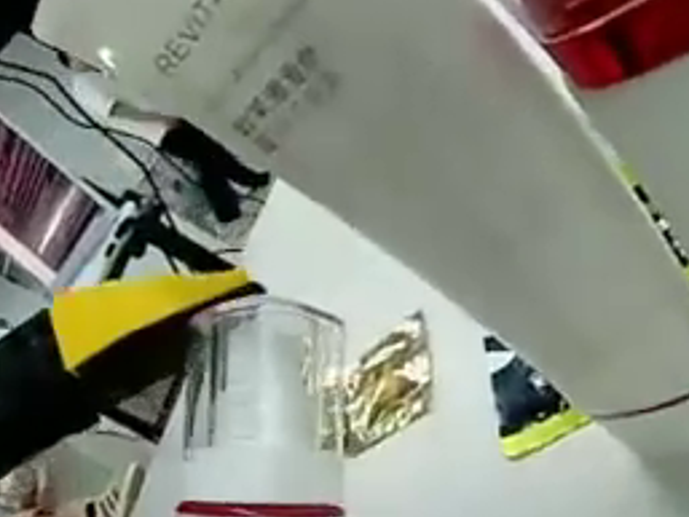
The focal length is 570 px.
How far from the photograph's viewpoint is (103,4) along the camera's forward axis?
0.08 metres

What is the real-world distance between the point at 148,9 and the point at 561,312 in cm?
9.1

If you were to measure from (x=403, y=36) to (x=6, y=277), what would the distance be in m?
5.58

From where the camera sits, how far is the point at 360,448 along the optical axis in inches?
10.02

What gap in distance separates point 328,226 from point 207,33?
0.37 meters

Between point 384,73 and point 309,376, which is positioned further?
point 309,376

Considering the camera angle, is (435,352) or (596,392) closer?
(596,392)

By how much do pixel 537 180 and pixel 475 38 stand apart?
2.5 centimetres

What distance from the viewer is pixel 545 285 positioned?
10.2 cm

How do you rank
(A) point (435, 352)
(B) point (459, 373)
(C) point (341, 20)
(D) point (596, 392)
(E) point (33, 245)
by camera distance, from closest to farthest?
(C) point (341, 20)
(D) point (596, 392)
(B) point (459, 373)
(A) point (435, 352)
(E) point (33, 245)

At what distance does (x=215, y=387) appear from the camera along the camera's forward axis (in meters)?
0.10

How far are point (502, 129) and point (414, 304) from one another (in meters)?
0.21

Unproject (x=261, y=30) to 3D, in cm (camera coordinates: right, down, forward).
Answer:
(-1.1, -3.5, 8.0)

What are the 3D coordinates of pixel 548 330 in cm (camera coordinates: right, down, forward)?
(4.2, 1.3, 11.0)

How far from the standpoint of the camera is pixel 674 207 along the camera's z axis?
0.07 m

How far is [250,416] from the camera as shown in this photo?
0.10 metres

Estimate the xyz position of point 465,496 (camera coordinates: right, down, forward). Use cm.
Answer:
(4.6, 8.4, 19.1)

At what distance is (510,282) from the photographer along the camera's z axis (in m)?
0.10

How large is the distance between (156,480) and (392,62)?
1.510 ft

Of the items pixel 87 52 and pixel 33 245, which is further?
pixel 33 245

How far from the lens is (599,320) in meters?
0.10

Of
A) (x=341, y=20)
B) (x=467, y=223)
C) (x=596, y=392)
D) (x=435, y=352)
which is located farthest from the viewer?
(x=435, y=352)

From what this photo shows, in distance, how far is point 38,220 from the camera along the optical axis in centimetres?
63.5
